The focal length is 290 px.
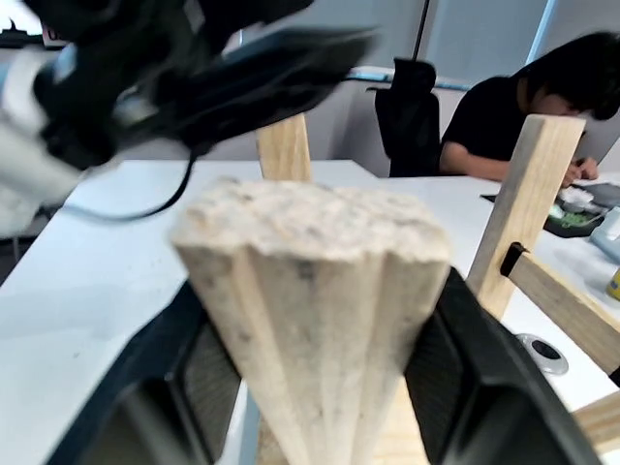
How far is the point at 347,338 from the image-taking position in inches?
2.48

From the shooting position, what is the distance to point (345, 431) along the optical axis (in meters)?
0.091

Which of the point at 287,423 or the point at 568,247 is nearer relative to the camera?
the point at 287,423

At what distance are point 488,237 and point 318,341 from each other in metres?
0.190

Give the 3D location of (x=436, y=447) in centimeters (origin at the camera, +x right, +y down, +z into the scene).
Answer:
(2.6, 4.2, 6.2)

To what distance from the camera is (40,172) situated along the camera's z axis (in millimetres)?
158

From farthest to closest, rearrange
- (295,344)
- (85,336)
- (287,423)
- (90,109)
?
1. (85,336)
2. (90,109)
3. (287,423)
4. (295,344)

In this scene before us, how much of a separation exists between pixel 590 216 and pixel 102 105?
0.821 metres

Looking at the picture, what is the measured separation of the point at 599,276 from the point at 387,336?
52.7cm

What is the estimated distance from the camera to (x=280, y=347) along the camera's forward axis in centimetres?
6.5

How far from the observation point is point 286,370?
7.0 cm

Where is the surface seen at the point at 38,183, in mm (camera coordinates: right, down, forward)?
(-152, -36, 161)

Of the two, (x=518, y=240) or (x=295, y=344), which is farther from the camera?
(x=518, y=240)

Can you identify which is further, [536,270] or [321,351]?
[536,270]

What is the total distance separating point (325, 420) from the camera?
87 millimetres

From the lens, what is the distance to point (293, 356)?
2.60 inches

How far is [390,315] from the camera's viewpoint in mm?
61

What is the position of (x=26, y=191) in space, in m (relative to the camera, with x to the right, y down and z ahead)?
(-0.161, -0.032, 0.163)

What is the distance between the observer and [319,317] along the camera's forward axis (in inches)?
2.32

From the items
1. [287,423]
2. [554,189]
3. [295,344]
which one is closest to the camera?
[295,344]

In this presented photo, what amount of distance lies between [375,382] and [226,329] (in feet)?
0.133

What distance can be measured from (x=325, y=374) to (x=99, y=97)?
15.4 centimetres

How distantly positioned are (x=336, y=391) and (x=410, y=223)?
0.047 metres
